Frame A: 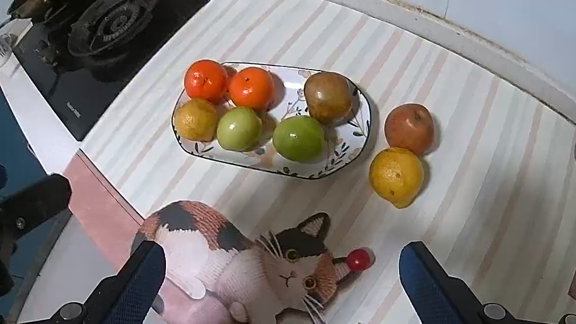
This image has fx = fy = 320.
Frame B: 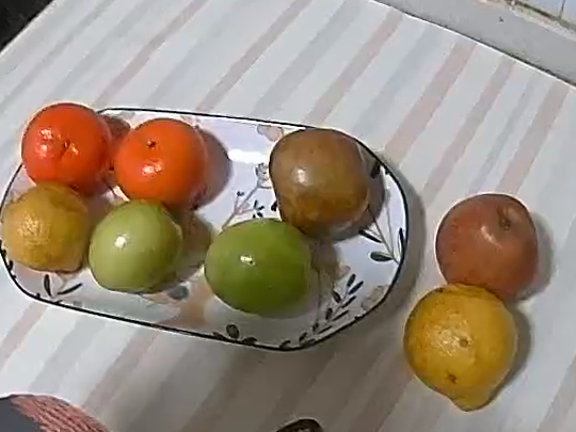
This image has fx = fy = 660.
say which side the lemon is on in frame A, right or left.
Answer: right
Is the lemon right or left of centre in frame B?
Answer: right
